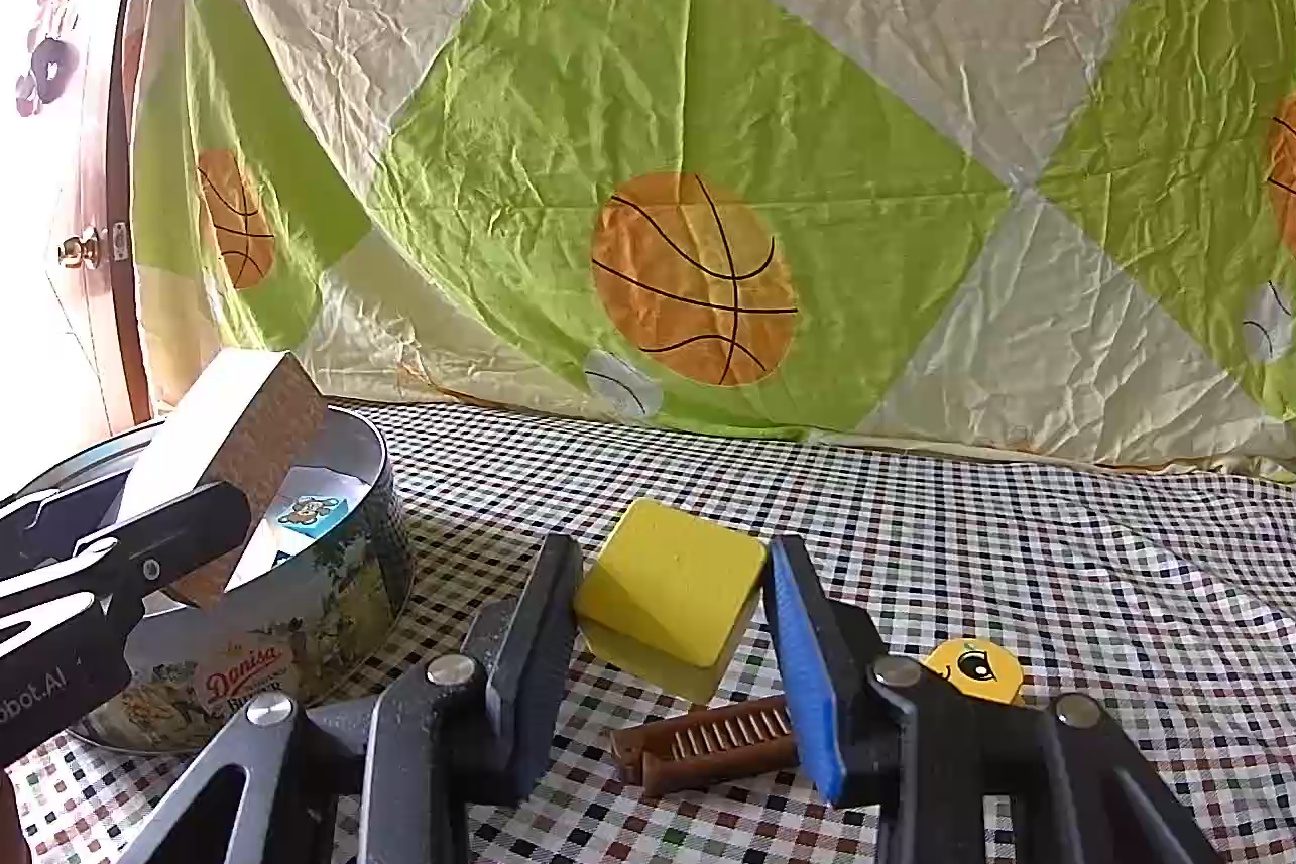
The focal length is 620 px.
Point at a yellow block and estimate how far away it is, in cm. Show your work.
Pixel: (664, 601)
Edge pixels: (594, 561), (743, 629)
Size in pixels = sqrt((743 - 594)**2 + (629 - 561)**2) = 164 px
Physical size ~ 2.9 cm
Depth = focal length * physical size / size in pixels = 620 * 2.9 / 164 = 11.0 cm
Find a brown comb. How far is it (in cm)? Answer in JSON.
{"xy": [709, 746], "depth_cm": 18.8}
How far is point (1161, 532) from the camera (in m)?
0.302
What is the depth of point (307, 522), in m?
0.273
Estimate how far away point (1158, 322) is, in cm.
35.4
